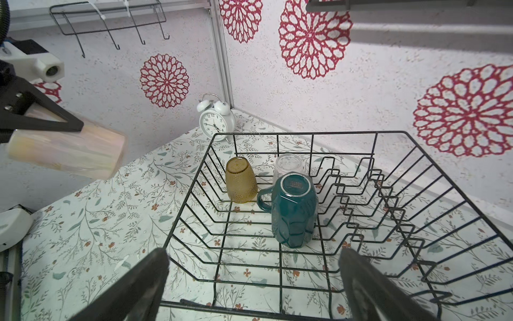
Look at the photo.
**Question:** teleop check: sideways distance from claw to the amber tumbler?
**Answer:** left 3.0cm

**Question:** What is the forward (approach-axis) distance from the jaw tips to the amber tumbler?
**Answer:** 25.9cm

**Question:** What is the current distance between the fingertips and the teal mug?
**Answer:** 18.7cm

